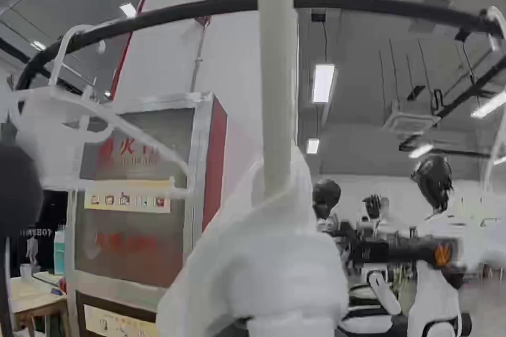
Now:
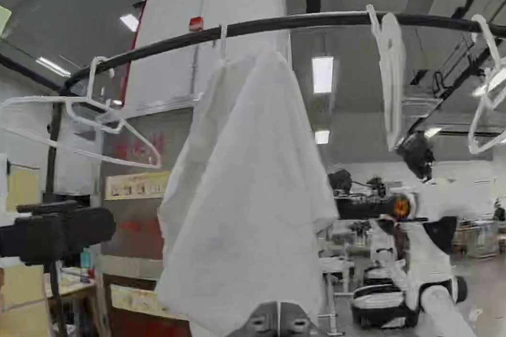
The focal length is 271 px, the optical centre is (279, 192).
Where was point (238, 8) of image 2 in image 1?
hidden
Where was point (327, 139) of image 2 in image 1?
[317, 150]
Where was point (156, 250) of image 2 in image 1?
[138, 270]
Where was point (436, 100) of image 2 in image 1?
[433, 118]
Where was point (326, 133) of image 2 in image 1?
[316, 143]
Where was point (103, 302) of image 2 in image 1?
[76, 323]
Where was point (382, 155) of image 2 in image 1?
[373, 169]
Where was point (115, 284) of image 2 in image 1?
[89, 304]
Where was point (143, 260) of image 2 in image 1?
[121, 281]
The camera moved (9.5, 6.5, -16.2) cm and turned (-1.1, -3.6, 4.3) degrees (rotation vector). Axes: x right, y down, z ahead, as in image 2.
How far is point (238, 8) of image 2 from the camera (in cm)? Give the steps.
Same point in image 1: hidden, so can't triangulate
Depth ≈ 147.4 cm
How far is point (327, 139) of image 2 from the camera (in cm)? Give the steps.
Same point in image 1: (317, 150)
Lens distortion: small
With the camera's turn undone = (317, 150) rotated by (1.1, 3.6, -4.3) degrees = (331, 141)
Disparity in x = 331 - 327 = 4 px, too small to triangulate
Depth ≈ 658.9 cm
